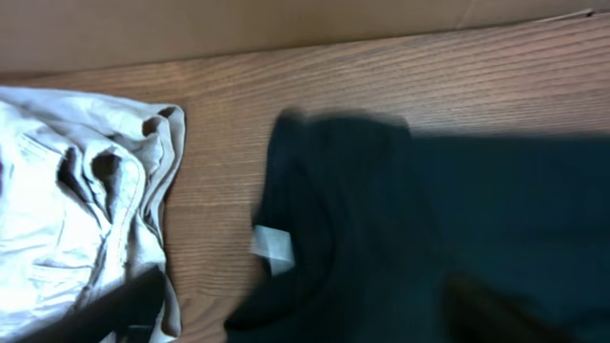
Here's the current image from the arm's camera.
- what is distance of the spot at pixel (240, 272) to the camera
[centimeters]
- 30.2 cm
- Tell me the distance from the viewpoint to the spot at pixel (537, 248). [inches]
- 10.4 in
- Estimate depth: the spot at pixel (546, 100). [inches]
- 11.5 in
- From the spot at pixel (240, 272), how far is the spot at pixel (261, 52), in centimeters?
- 23.3 cm
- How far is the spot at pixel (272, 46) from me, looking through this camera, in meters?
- 0.332 m
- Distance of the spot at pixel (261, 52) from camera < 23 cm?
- nope
